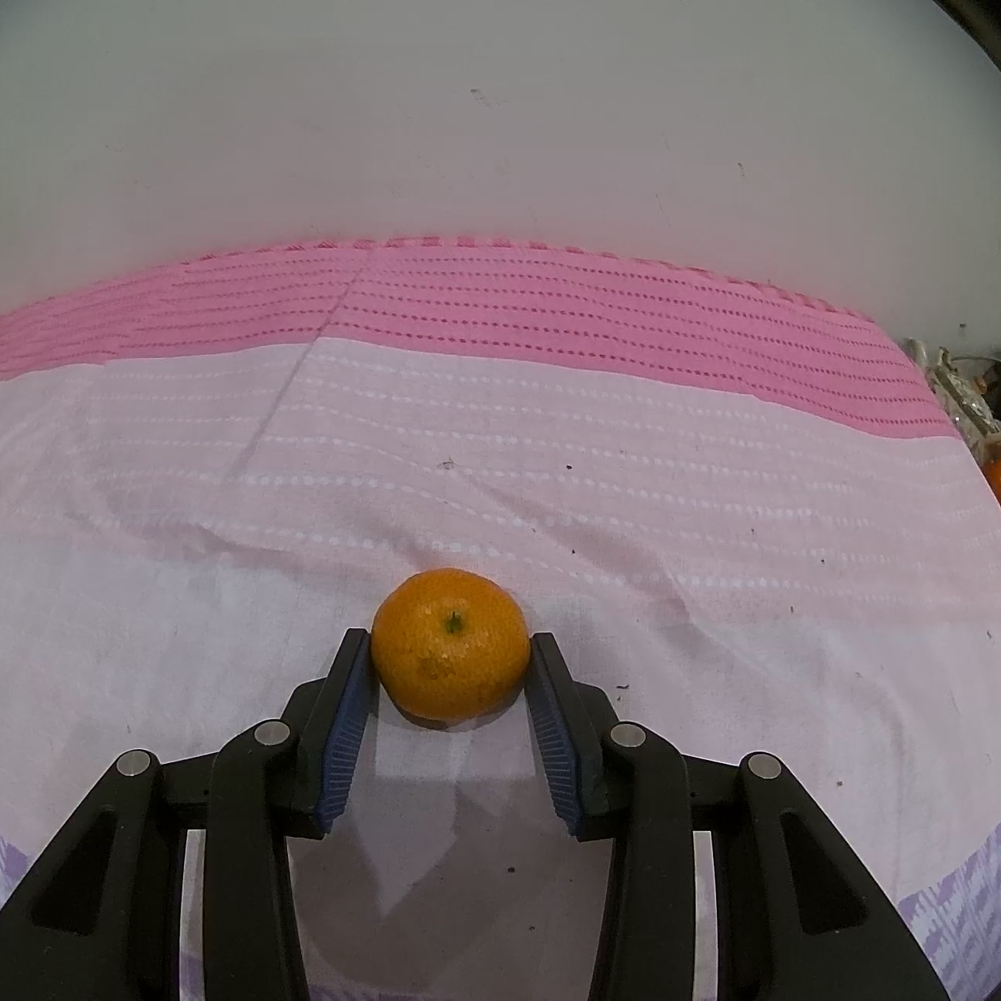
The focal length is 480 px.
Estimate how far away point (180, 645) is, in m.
0.12
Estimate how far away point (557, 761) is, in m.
0.08
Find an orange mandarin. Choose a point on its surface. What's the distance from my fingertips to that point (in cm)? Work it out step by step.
Where the fingertips would meet: at (449, 653), depth ≈ 12.9 cm
Orange mandarin: at (451, 655), depth ≈ 9.9 cm
Forward = object depth - fingertip depth = 9.9 - 12.9 = -3.0 cm
Right of the fingertips ≈ 0.0 cm
Down from the fingertips ≈ -0.8 cm
Distance = sqrt(forward^2 + right^2 + down^2) = sqrt((-3.0)^2 + 0.0^2 + (-0.8)^2) = 3.1 cm
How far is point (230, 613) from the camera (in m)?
0.13
